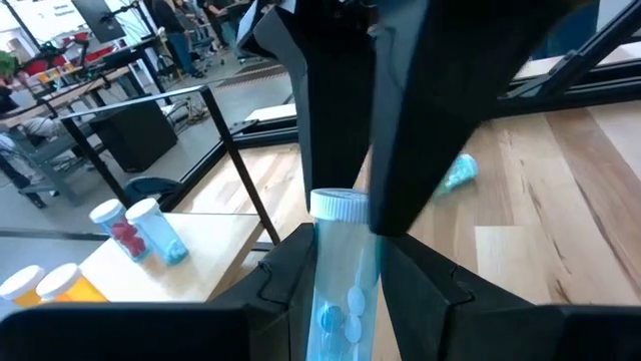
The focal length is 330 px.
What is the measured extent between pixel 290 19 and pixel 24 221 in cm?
383.2

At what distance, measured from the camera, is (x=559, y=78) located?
376 mm

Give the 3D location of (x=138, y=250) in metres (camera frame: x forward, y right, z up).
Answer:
(0.315, -0.180, -0.066)

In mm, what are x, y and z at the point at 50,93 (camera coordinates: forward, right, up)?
(2874, -2438, 799)

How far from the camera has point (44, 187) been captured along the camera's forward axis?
3.024 metres

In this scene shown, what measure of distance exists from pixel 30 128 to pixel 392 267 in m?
3.754

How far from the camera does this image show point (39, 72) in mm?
2798

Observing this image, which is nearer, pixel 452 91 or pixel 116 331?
pixel 116 331

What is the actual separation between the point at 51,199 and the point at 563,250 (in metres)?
4.042

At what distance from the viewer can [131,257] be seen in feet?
1.042

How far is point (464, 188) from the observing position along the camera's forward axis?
333mm

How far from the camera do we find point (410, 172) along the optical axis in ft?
0.238

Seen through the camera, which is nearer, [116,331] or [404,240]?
[116,331]

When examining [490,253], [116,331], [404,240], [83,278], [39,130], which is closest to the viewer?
[116,331]

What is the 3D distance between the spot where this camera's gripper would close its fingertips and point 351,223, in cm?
1.5

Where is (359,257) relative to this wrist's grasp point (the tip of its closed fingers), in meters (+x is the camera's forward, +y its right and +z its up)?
(-0.012, 0.001, -0.003)

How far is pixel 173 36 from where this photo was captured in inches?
172.93

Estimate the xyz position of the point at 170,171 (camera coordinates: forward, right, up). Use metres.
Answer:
(2.803, -1.317, 0.096)

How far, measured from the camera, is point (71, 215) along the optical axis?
2681 millimetres

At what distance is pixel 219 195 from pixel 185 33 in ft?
16.326

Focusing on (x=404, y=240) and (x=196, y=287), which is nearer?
(x=404, y=240)

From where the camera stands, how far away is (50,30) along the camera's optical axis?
10.412 ft

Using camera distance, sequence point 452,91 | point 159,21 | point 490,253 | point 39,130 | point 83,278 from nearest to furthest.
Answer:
point 452,91
point 83,278
point 490,253
point 39,130
point 159,21

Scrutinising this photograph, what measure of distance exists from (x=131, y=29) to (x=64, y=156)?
1.745m

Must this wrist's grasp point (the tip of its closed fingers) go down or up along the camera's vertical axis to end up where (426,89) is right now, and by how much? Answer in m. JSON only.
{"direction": "up", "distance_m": 0.037}

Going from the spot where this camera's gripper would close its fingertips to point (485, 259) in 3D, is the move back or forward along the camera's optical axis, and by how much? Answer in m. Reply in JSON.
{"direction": "forward", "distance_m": 0.148}

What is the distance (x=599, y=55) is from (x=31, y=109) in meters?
3.591
